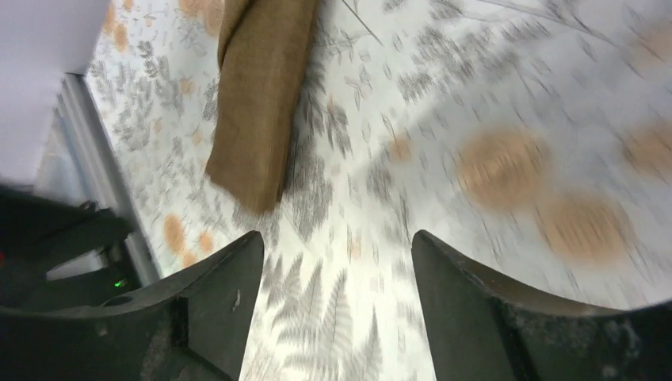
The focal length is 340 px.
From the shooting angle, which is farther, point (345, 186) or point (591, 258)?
point (345, 186)

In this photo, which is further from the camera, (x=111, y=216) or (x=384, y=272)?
(x=111, y=216)

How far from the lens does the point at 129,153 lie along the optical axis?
0.38 meters

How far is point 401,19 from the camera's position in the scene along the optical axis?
179 millimetres

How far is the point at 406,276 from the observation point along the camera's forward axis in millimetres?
193

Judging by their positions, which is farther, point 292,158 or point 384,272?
point 292,158

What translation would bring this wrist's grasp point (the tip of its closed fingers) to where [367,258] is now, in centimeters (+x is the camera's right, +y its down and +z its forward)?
(1.8, 2.0, 5.8)

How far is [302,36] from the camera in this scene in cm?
19.6

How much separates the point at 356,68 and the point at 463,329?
0.511 ft

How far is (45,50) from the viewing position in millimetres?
431

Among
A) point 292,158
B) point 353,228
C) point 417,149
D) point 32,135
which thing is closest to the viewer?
point 417,149

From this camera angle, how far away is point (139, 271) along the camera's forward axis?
389mm

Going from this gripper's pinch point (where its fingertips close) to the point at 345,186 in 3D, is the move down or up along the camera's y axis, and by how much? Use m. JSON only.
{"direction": "up", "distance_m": 0.023}

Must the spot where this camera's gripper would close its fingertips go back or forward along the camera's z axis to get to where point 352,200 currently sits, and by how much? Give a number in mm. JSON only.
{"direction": "forward", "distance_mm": 60}

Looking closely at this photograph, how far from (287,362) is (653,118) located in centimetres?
25.9

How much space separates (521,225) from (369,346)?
119 mm

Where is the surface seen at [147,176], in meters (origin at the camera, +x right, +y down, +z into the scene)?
(-0.203, -0.019, 0.361)

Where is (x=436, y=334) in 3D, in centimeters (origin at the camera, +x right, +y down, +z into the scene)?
(3.2, 4.7, 11.4)

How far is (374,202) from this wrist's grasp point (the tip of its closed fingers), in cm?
5.7

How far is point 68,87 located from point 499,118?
22.03 inches

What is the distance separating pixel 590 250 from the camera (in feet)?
0.46

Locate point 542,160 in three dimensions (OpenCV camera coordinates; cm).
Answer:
(8.8, -1.5, 14.8)

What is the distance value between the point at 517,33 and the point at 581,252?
9.8 cm

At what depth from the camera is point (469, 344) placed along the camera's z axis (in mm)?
84

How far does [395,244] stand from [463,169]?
0.06 m

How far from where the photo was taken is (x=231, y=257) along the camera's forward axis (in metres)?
0.11

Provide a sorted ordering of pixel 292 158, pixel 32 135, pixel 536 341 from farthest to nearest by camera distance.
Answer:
pixel 32 135 → pixel 292 158 → pixel 536 341
